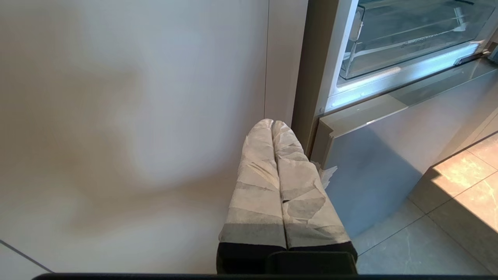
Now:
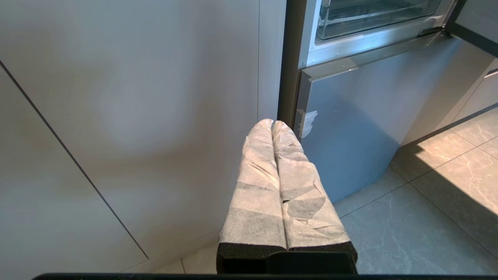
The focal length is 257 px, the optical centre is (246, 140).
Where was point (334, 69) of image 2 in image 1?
[360, 115]
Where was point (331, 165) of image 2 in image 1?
[346, 211]
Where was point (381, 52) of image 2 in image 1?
[414, 89]
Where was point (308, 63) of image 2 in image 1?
[327, 108]
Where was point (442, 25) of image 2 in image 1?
[483, 51]
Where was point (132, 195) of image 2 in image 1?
[106, 270]
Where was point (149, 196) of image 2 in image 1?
[128, 266]
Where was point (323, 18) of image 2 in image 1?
[348, 53]
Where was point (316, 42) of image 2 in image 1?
[338, 84]
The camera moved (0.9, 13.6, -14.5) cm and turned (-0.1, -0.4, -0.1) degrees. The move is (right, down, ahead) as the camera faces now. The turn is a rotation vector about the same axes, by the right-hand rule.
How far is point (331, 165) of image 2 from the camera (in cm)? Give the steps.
In image 1: (346, 211)
Lens distortion: small
With the camera's turn undone = (346, 211) rotated by (0.1, 0.4, 0.1) degrees = (348, 211)
Disparity in y = 211 − 165 = 46 px
Pixels from centre = 211 − 140 = 71 px
Depth = (focal length × move down − pixels from centre × move ahead) / disparity = (257 × 13.6 − 71 × (-14.5)) / 46 = (3495.2 − (-1029.5)) / 46 = 4524.7 / 46 = 98.4 cm
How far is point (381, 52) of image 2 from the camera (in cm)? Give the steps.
In image 1: (414, 89)
Lens distortion: small
With the camera's turn undone = (414, 89) rotated by (0.1, 0.4, 0.1) degrees = (417, 89)
Disparity in y = 89 − 52 = 37 px
Pixels from centre = 89 − 140 = -51 px
Depth = (focal length × move down − pixels from centre × move ahead) / disparity = (257 × 13.6 − (-51) × (-14.5)) / 37 = (3495.2 − 739.5) / 37 = 2755.7 / 37 = 74.5 cm
